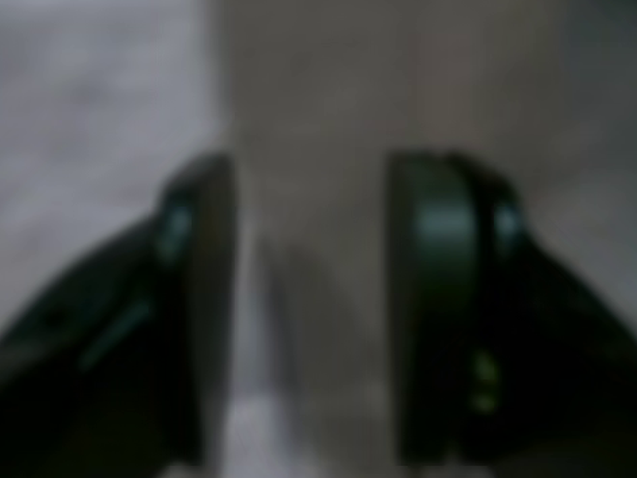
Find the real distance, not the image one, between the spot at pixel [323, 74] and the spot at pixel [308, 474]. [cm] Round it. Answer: Approximately 8 cm.
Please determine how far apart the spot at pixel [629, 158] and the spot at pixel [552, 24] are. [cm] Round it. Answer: Approximately 3 cm.
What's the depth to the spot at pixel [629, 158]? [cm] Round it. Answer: Approximately 17 cm.
